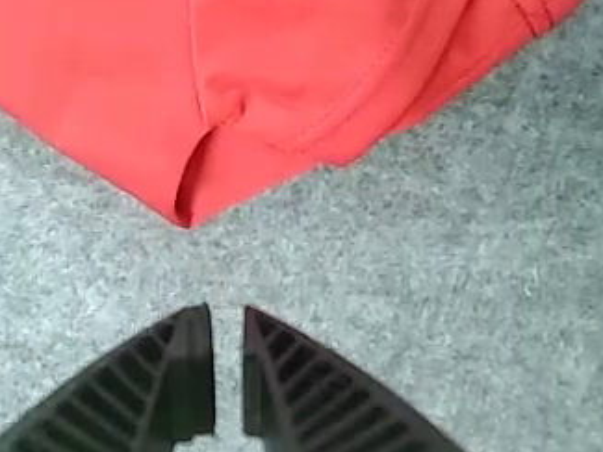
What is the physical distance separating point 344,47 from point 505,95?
5.8 centimetres

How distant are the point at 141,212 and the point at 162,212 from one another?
1.24 inches

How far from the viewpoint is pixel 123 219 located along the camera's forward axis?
0.267m

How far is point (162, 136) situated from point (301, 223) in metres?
0.055

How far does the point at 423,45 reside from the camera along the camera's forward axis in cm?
22.7

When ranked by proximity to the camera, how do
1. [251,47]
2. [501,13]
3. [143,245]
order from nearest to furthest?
[251,47] → [501,13] → [143,245]

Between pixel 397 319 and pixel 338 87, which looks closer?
pixel 338 87

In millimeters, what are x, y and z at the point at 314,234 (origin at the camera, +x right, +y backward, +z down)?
(4, -261, 3)

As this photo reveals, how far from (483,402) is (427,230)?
0.055 meters

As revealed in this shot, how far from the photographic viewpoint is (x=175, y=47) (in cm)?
22.1

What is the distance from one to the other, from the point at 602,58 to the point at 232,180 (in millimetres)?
113

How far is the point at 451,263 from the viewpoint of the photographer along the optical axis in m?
0.258

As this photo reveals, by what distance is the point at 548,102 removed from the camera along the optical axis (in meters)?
0.249

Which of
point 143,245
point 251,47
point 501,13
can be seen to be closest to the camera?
point 251,47

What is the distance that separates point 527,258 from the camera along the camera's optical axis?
0.837 feet

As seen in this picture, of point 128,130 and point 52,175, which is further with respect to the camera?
point 52,175

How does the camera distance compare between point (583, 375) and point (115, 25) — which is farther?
point (583, 375)

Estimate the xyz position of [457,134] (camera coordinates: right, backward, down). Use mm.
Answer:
(47, -252, -28)

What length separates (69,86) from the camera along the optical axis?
0.746 ft

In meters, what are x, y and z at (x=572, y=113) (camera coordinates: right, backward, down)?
(0.079, -0.249, -0.033)

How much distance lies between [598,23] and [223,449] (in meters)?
0.174

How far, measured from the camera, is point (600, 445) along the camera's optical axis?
0.260 m

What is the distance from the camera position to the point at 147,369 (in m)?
0.115
